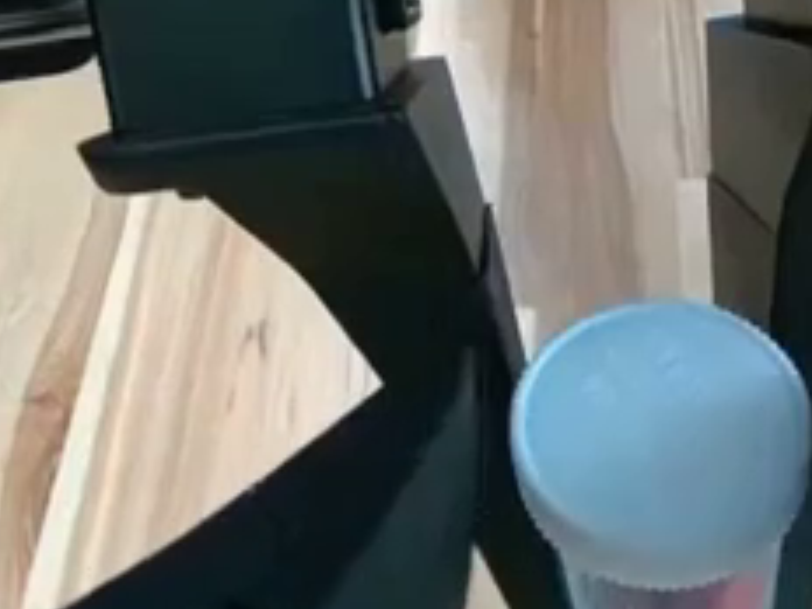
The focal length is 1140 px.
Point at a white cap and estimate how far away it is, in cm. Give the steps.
Pixel: (659, 421)
Edges: (512, 444), (810, 444)
Apparent span = 810 - 512 = 298 px
Actual span ~ 2.5 cm
Distance from the camera = focal length * actual span / apparent span = 1140 * 2.5 / 298 = 9.6 cm
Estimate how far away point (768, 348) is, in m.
0.102
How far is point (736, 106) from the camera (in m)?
0.140
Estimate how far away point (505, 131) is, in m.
0.379
